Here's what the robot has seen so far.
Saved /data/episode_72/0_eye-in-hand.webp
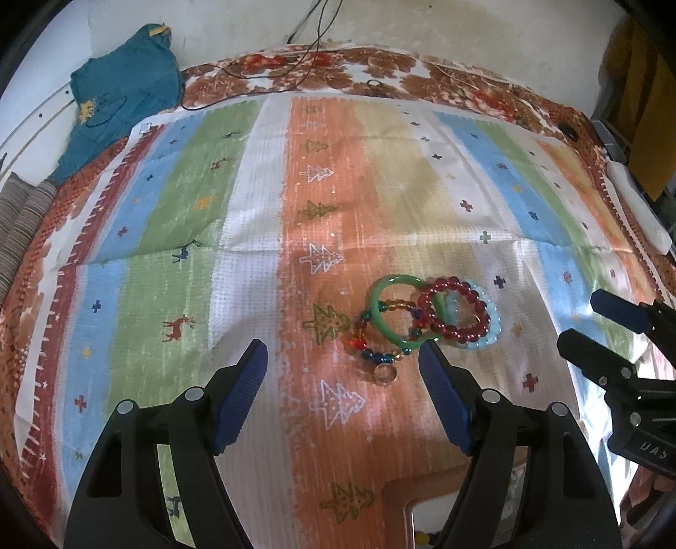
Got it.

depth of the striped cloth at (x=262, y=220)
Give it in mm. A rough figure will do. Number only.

267

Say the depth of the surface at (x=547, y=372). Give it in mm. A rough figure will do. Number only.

193

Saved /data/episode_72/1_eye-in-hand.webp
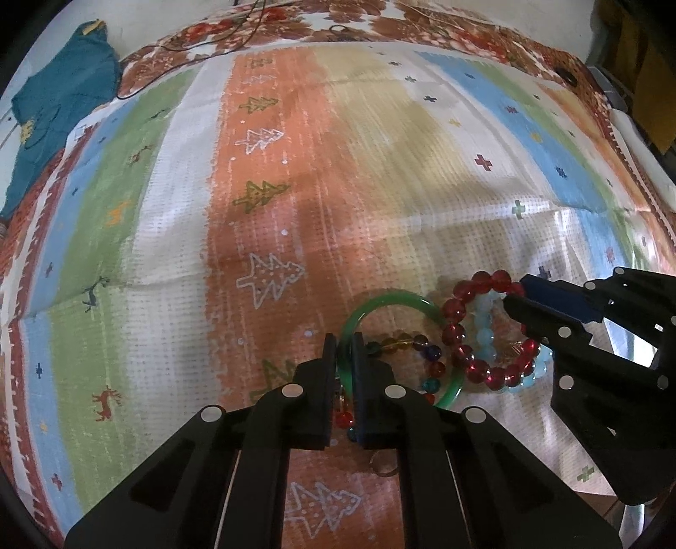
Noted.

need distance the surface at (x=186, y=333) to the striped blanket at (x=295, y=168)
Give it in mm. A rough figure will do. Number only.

138

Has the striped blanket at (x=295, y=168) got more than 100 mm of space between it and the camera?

Yep.

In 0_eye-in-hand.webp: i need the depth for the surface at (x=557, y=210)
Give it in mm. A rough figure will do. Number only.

340

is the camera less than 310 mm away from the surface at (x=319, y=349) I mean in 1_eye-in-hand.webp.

Yep.

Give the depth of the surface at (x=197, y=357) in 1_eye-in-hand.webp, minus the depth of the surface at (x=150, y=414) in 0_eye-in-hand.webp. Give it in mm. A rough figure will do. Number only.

64

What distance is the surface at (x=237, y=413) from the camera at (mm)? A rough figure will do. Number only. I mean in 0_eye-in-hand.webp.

79

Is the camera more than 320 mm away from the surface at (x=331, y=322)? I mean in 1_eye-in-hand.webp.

Nope.

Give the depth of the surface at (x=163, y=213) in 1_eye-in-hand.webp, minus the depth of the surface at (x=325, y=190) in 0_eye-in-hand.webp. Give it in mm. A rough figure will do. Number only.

-138

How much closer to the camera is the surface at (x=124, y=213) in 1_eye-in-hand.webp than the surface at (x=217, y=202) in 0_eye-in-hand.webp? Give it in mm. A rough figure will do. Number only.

116

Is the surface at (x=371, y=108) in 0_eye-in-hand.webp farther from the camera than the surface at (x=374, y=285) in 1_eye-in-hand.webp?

Yep.

